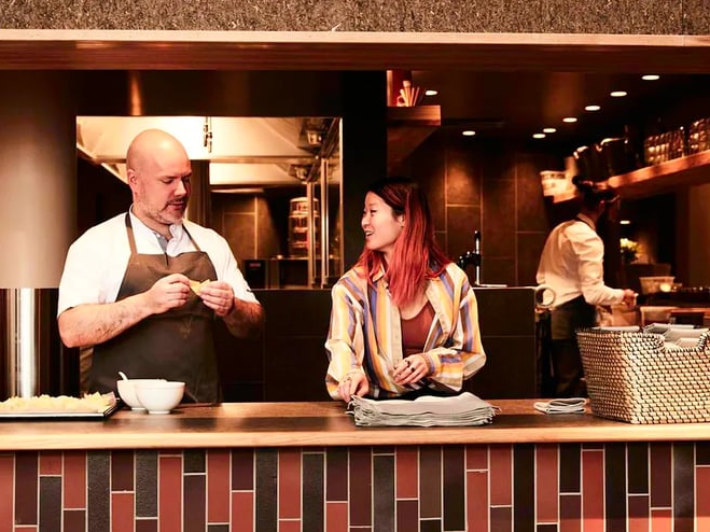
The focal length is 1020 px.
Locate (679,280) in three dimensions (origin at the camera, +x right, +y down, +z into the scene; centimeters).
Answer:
(331, 15, 1043)

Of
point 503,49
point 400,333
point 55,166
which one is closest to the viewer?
point 503,49

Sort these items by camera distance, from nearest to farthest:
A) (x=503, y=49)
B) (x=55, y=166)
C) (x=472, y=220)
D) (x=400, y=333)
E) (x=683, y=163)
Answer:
(x=503, y=49) → (x=400, y=333) → (x=55, y=166) → (x=683, y=163) → (x=472, y=220)

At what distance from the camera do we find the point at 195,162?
5.36m

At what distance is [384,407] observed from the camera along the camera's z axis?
8.02 feet

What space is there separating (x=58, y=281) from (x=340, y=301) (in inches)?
72.4

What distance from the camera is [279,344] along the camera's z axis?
518 centimetres

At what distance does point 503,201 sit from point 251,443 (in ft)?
27.6

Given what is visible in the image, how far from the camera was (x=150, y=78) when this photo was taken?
523cm

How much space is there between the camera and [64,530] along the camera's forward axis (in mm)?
2367

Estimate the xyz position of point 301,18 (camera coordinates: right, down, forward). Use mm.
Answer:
(-119, -546, 2260)

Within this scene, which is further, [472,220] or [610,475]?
[472,220]

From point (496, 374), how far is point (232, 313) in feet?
7.73

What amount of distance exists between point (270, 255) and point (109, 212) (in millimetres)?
858

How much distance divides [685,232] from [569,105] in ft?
8.64

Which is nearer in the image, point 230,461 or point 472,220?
point 230,461

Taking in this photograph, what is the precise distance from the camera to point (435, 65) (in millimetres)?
2591

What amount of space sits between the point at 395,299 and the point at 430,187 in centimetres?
734

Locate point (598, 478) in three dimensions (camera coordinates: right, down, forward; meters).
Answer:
(0.58, 0.51, 2.43)

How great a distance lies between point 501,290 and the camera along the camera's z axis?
18.4 feet

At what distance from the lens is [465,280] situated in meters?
3.20

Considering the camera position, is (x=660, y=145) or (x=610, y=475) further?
(x=660, y=145)

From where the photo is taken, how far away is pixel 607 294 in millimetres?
6456
